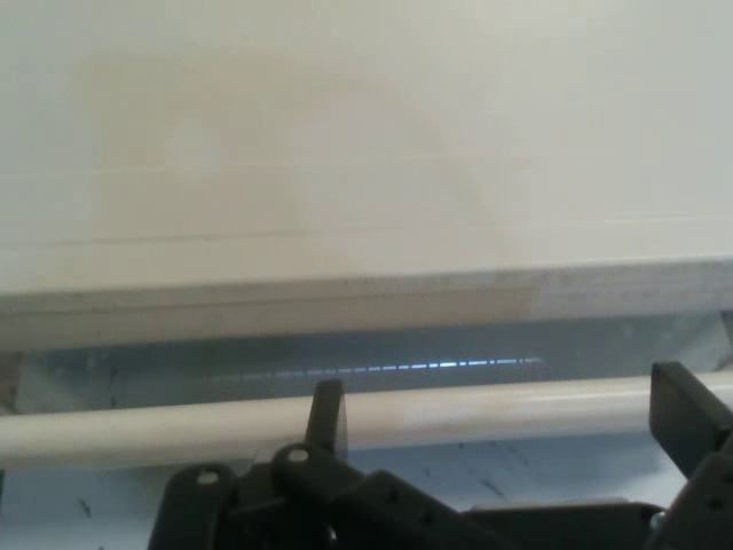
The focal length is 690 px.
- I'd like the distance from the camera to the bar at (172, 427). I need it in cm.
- 24.6 centimeters
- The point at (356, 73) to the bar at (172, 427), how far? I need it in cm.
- 16.5 centimeters
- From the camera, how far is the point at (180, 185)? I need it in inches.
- 10.8 inches
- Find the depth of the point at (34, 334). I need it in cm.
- 27.2 centimeters
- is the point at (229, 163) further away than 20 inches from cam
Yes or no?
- no
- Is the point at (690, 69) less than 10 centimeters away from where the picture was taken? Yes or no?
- no
